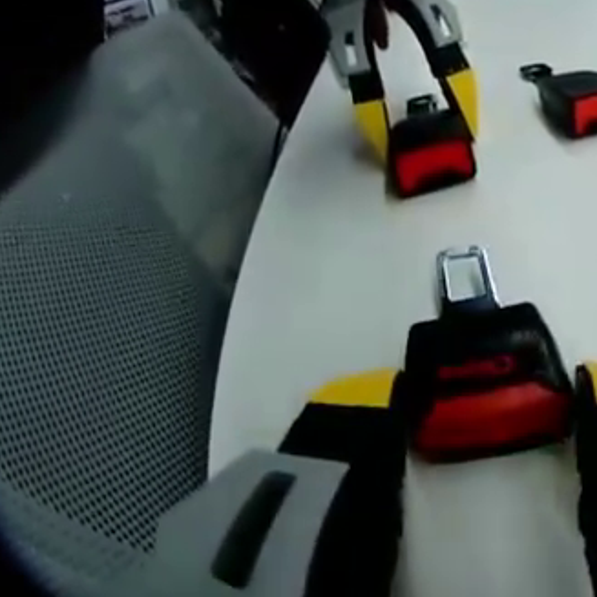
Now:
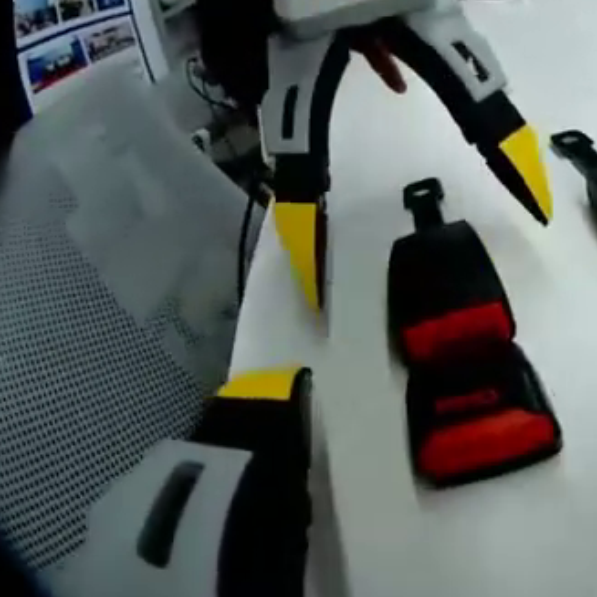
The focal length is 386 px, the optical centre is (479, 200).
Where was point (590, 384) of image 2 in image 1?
[523, 197]
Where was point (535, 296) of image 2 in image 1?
[491, 153]
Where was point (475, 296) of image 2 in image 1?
[442, 133]
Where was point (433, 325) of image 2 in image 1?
[412, 149]
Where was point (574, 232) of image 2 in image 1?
[526, 120]
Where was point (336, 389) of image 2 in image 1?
[340, 213]
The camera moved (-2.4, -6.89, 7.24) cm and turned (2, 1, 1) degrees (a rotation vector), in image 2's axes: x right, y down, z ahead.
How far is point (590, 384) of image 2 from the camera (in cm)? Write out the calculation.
Same point in image 1: (523, 197)
Lens distortion: too large to triangulate
Depth by eye ≈ 13.8 cm
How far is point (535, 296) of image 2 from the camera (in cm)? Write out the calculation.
Same point in image 1: (491, 153)
Lens distortion: small
With the camera's turn undone = (491, 153) rotated by (-2, -1, -1) degrees = (484, 166)
Parallax in y = 166 − 296 = -130 px
Pixels from centre = 166 − 200 = -34 px
Depth = (focal length × move down − pixels from centre × move ahead) / parallax = (386 × (-6.89) − (-34) × 7.24) / (-130) = (-2659.54 − (-246.16)) / (-130) = -2413.38 / (-130) = 18.6 cm
